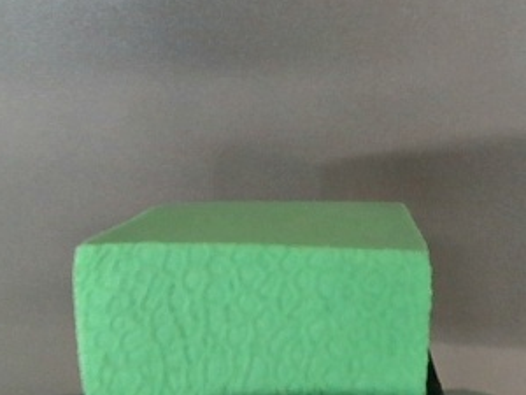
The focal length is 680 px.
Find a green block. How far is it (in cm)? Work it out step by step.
Location: (255, 330)
Endpoints: (79, 362), (426, 362)
Apparent size = 426 - 79 = 347 px
Actual size ≈ 5.7 cm
Distance = focal length × actual size / apparent size = 680 × 5.7 / 347 = 11.2 cm
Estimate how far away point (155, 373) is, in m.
0.11
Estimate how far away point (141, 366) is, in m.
0.11
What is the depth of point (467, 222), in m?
0.21
